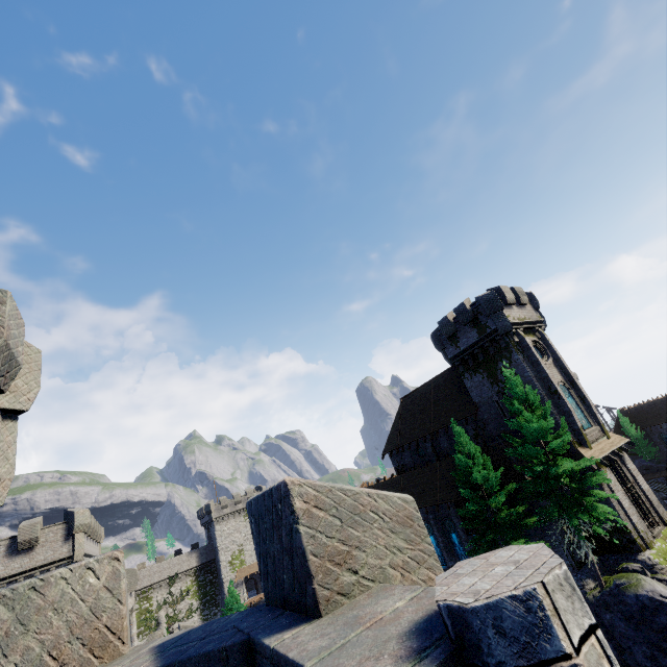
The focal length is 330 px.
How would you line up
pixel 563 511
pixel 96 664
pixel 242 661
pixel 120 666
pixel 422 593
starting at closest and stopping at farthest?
pixel 422 593
pixel 242 661
pixel 120 666
pixel 96 664
pixel 563 511

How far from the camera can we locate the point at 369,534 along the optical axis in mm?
2854

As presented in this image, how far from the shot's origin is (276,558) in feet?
9.93

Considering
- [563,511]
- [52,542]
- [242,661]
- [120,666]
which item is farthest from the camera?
[52,542]

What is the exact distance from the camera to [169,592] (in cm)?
5603

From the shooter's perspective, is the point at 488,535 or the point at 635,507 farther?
the point at 635,507

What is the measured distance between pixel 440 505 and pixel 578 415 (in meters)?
14.2

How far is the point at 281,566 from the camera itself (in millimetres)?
2932

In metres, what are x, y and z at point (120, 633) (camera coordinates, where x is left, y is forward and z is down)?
(2.29, 3.59, 3.23)

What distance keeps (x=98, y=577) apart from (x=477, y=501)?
2540 cm

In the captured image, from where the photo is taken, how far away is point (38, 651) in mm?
3285

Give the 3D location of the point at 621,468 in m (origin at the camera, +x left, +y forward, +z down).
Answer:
(-21.37, 24.73, 10.01)

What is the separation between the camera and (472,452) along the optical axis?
24.1 m

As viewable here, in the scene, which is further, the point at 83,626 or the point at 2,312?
the point at 2,312

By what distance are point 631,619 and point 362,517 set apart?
24685 mm

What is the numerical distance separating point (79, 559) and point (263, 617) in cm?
3748

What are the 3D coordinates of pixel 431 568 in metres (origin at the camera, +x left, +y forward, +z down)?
(-0.87, 2.94, 2.07)

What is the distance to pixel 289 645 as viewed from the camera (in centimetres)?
213

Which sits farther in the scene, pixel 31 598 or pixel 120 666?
pixel 31 598

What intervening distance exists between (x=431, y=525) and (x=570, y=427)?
601 inches

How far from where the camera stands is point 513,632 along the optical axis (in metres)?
1.34

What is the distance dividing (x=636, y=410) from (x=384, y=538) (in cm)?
7204

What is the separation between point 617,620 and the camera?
17.6m
